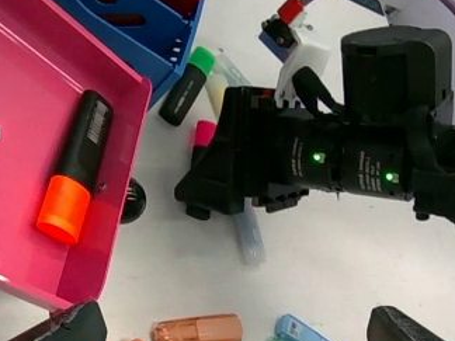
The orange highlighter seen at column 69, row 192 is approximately 0.023m in width.
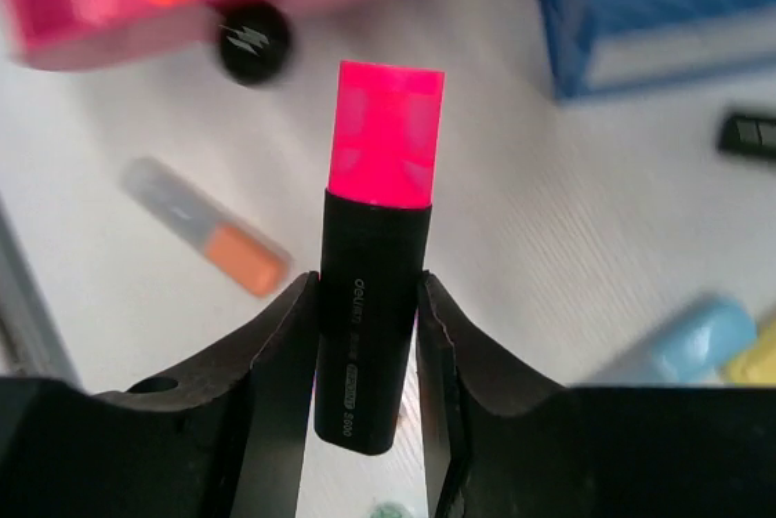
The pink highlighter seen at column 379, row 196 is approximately 0.026m in width.
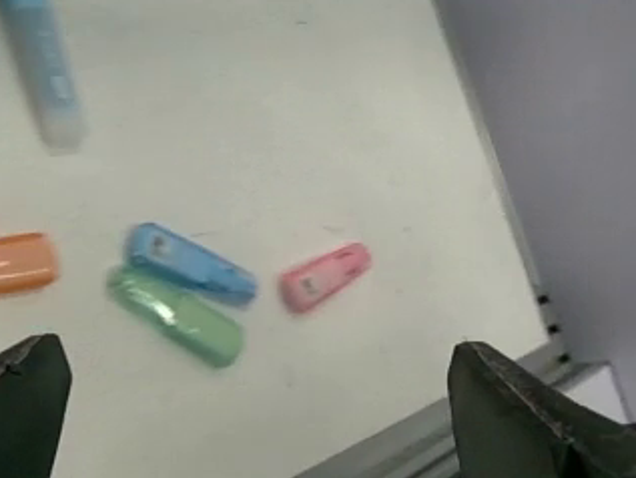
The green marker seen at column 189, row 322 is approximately 0.027m in width.
